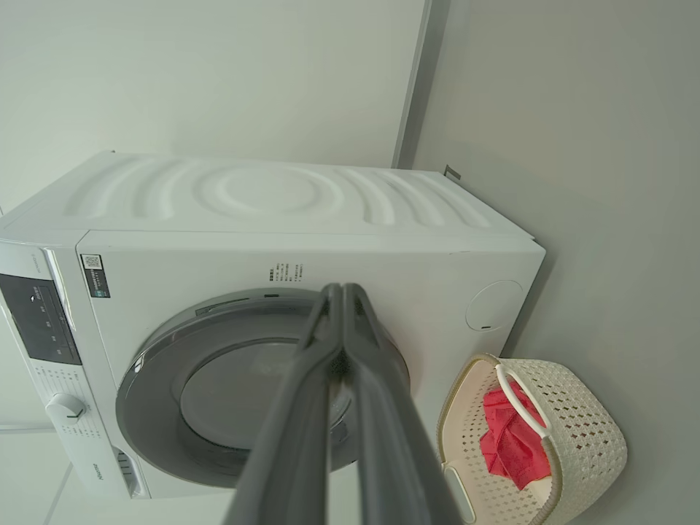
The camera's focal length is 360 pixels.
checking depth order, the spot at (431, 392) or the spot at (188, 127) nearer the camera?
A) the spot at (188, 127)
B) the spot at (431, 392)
B
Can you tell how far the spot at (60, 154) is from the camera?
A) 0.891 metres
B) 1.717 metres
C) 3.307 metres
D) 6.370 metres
A
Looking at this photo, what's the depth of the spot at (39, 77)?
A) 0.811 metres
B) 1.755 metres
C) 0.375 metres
A
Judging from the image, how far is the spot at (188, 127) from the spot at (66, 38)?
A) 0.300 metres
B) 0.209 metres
A
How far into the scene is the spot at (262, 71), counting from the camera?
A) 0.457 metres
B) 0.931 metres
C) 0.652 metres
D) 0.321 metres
B
